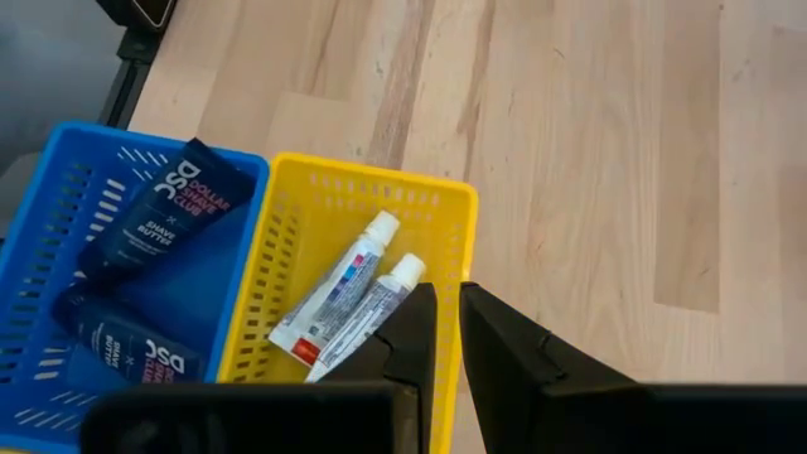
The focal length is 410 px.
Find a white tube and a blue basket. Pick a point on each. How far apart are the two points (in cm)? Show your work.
White tube: at (309, 325), depth ≈ 23.8 cm
Blue basket: at (98, 162), depth ≈ 22.8 cm
Gap in the image plane ≈ 15.0 cm
Depth gap = 23.8 - 22.8 = 1.0 cm
Straight-line distance = √(gap in the image plane² + depth gap²) = √(15.0² + 1.0²) = 15.0 cm
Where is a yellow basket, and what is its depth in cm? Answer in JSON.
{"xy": [329, 194], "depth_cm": 24.4}
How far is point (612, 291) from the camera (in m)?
0.275
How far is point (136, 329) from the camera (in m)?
0.200
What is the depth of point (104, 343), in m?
0.204
